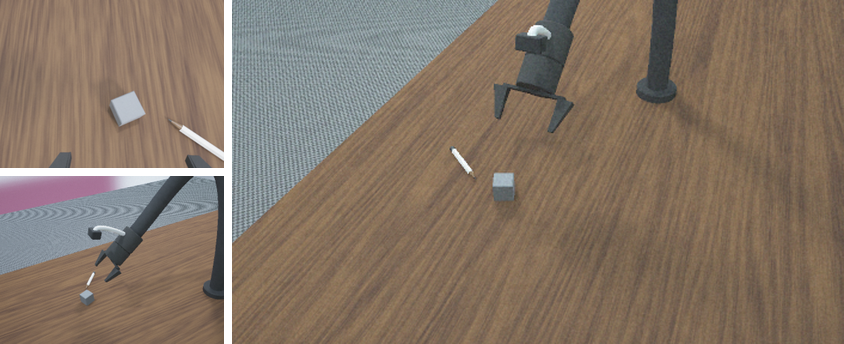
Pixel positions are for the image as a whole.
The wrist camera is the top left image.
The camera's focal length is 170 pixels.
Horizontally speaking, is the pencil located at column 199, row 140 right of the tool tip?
Yes
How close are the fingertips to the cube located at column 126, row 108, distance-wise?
About 4.0 in.
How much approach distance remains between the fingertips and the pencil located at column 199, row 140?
It's 3.4 in.
